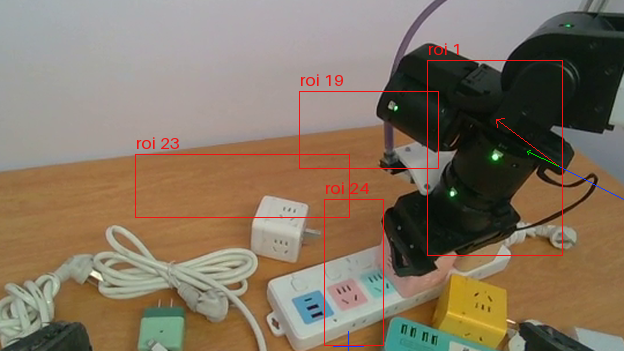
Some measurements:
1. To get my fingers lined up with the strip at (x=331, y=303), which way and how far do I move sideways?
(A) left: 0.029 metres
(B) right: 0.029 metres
(B)
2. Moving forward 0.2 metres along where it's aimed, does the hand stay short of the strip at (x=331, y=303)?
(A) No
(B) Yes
(B)
